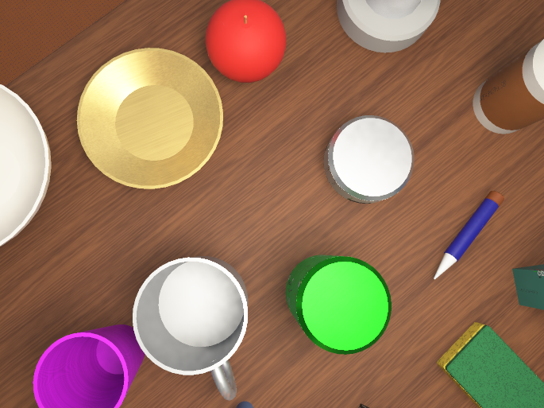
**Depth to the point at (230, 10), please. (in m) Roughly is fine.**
0.41

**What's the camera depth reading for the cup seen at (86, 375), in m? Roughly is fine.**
0.40

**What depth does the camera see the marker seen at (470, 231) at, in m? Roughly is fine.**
0.45

